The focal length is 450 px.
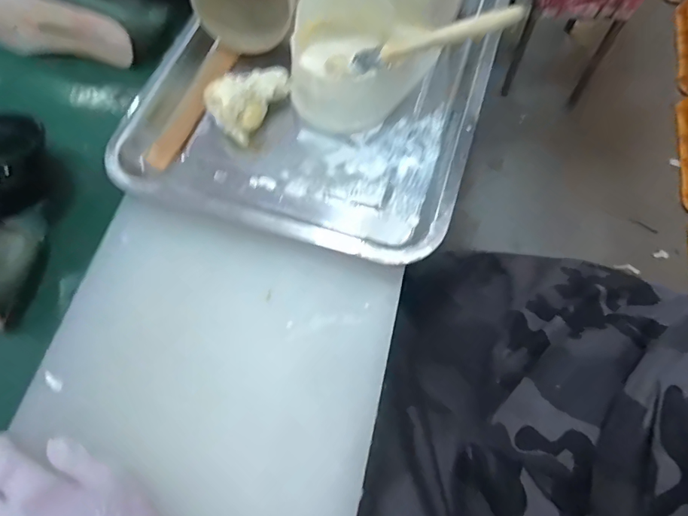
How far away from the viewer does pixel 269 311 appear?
1.125 ft

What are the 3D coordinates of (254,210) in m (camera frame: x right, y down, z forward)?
(-0.072, -0.038, 0.361)

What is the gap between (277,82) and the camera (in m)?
0.399

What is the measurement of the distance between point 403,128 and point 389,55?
0.070 meters

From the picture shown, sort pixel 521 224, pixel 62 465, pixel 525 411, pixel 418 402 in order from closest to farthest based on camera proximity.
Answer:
pixel 62 465
pixel 525 411
pixel 418 402
pixel 521 224

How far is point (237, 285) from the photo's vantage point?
0.350 meters

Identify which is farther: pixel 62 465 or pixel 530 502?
pixel 530 502

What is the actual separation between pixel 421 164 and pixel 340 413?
0.215m

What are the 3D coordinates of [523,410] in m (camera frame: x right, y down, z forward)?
(0.136, 0.116, 0.342)

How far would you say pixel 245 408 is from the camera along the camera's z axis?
0.315m

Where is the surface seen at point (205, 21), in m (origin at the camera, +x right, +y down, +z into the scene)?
(-0.127, -0.217, 0.413)

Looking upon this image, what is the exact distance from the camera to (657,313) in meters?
0.392

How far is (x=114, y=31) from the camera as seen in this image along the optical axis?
48.1 cm

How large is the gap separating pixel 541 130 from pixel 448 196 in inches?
44.97

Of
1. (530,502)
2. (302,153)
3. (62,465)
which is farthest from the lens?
(302,153)

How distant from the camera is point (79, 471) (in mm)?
277

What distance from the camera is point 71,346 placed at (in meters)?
0.331

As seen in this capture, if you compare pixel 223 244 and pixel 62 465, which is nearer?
pixel 62 465

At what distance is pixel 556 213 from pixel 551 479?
3.547 ft

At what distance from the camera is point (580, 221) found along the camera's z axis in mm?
1242

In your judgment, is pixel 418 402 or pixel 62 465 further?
pixel 418 402

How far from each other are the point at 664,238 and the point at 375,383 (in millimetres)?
1217

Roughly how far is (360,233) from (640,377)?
22.1 centimetres
